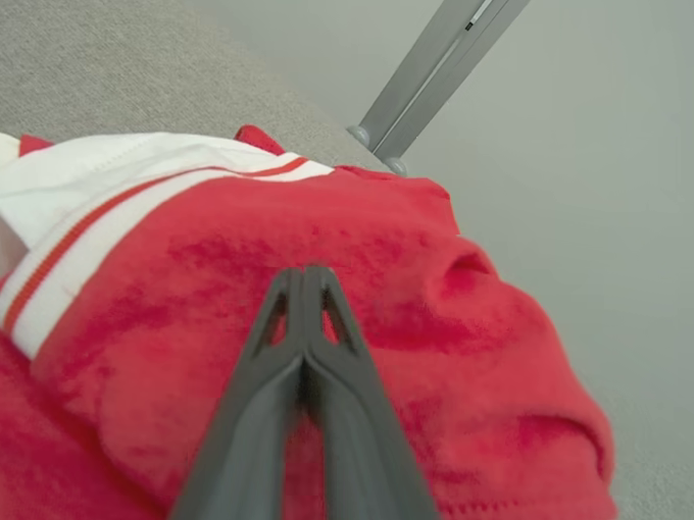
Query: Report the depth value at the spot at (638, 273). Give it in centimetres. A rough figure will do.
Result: Depth: 60 centimetres.
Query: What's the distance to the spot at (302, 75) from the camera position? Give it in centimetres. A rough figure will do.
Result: Close to 68 centimetres.
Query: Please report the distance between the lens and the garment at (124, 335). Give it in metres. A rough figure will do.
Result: About 0.10 metres from the camera.
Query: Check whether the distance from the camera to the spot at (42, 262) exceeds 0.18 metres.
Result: No
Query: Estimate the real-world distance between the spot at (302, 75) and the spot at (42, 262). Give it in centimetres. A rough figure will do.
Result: They're about 63 centimetres apart.
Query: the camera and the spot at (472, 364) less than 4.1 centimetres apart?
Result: No
